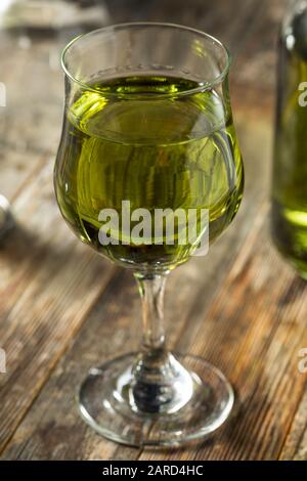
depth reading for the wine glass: 0.561 m
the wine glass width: 0.068 m
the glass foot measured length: 0.065 m
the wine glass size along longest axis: 0.161 m
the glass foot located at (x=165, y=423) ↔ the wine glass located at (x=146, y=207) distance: 0.113 m
